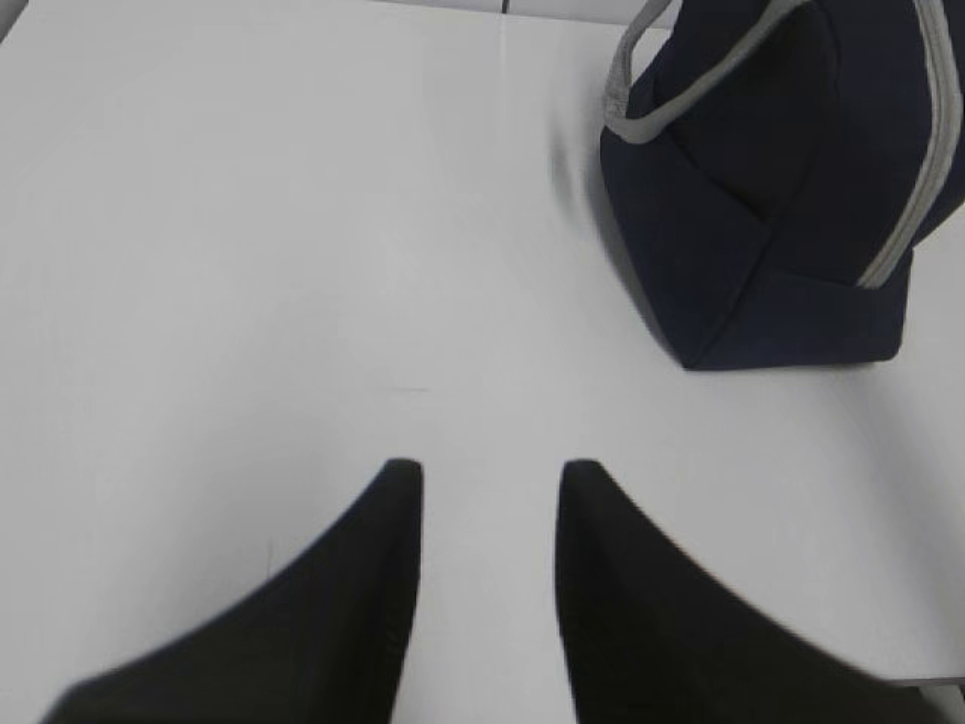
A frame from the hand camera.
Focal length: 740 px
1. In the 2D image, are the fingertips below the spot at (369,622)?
No.
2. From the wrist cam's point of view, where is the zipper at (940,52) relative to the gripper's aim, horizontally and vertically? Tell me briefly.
19.0 cm to the right and 7.2 cm up, roughly.
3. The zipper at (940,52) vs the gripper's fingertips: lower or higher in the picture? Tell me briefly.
In the picture, the zipper at (940,52) appears higher than the gripper's fingertips.
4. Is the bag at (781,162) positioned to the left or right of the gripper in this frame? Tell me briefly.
Easy: right.
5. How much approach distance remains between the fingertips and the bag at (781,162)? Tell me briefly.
About 25.4 cm, forward only.
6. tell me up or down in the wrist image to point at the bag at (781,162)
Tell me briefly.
Up, as the camera sees it.
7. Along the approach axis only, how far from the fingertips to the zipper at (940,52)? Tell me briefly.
24.0 cm along the approach axis.
